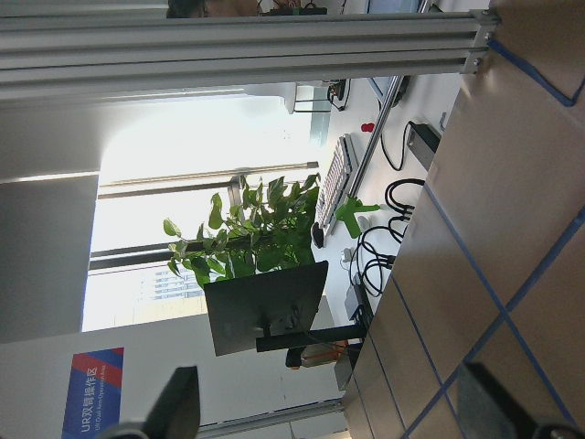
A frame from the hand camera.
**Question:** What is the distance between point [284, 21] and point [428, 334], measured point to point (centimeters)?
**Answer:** ~55.4 cm

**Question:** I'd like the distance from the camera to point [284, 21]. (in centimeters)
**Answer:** I'd estimate 42.6 cm.

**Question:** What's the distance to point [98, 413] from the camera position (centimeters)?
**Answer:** Somewhere near 234.3 cm.

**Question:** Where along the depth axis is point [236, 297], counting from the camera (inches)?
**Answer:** 42.6 in, roughly.

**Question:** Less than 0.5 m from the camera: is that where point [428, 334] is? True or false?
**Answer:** false

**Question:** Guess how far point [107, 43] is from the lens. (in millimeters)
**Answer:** I'd estimate 394 mm.

